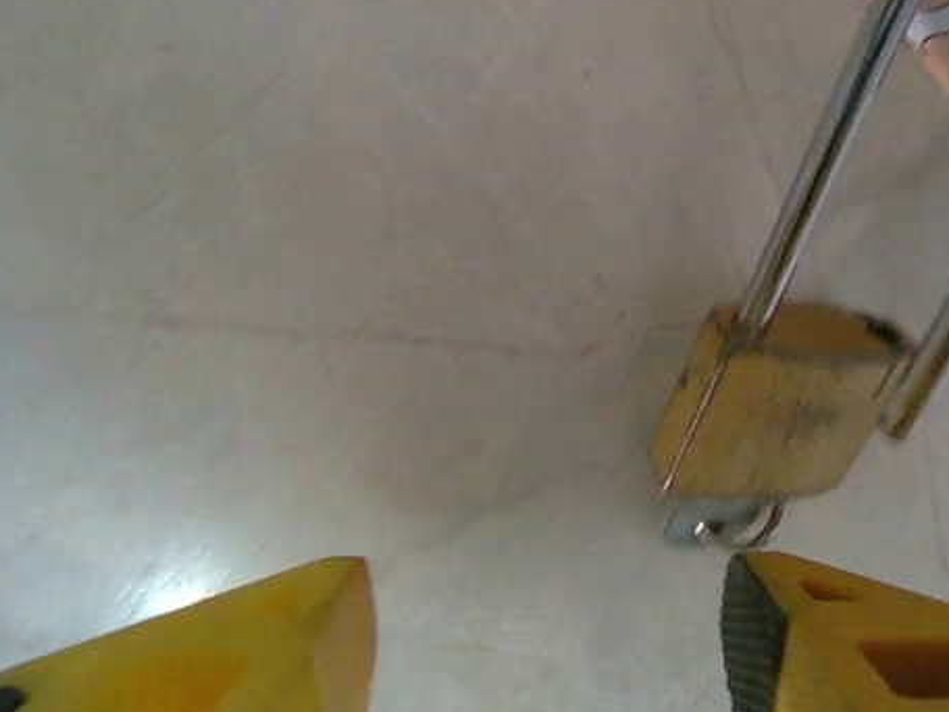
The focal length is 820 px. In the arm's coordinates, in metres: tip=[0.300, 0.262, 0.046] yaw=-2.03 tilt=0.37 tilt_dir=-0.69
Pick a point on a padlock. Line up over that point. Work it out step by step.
Padlock: at (785, 388)
Where the gripper would land: (531, 499)
Gap right in the image ≈ 0.031 m
Gap up in the image ≈ 0.021 m
Image right, in the arm's axes = (cos(yaw), sin(yaw)) = (cos(-2.03), sin(-2.03)) = (-0.443, -0.896)
Image up, in the arm's axes = (-sin(yaw), cos(yaw)) = (0.896, -0.443)
Move = gap right × image right + gap up × image up = 0.031 × (-0.443, -0.896) + 0.021 × (0.896, -0.443) = (0.005, -0.037) m
Target = tip + move = (0.300, 0.262) + (0.005, -0.037) = (0.305, 0.225) m
Length of the move = √(0.005² + (-0.037)²) = 0.037 m
Lined up to begin with (within 0.02 m)? 0.037 ≥ 0.02, so no
